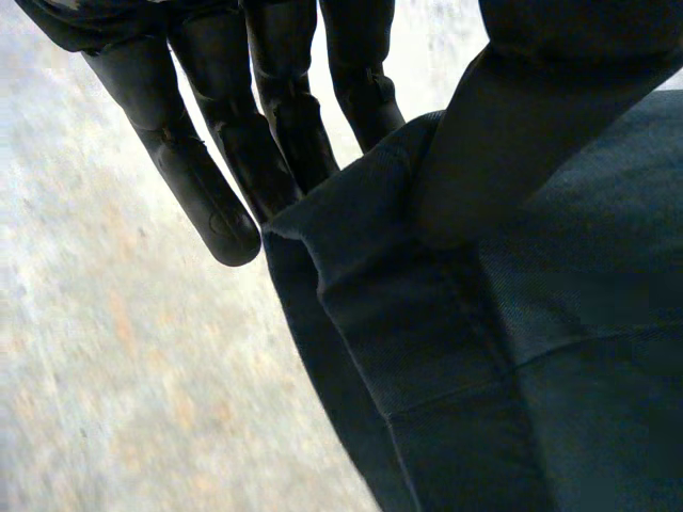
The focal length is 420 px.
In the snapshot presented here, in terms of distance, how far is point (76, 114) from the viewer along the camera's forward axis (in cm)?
75.6

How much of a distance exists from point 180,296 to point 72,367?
0.638 feet

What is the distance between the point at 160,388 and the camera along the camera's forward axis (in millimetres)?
673

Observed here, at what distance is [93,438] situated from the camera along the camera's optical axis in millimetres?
636

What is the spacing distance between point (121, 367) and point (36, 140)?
429mm

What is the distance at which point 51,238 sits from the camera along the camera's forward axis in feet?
2.283

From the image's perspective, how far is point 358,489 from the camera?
69.1cm

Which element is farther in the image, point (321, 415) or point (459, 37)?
point (459, 37)

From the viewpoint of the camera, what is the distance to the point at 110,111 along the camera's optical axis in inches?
30.37

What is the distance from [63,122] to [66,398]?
1.578 ft

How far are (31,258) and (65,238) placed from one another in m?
0.059

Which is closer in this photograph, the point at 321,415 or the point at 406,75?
the point at 321,415

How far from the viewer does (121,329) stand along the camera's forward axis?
68.4 centimetres

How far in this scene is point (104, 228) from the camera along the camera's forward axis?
28.28 inches

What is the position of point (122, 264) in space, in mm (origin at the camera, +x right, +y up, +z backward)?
(-375, -8, -710)

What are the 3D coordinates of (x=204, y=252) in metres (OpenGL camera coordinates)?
(-0.245, 0.013, -0.743)

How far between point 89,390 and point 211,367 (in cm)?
18.7

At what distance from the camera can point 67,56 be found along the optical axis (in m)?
0.779

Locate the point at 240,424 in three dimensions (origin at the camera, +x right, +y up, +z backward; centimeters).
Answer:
(-16.7, -27.0, -68.4)

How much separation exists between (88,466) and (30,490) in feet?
0.251

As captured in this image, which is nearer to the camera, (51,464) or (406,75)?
(51,464)
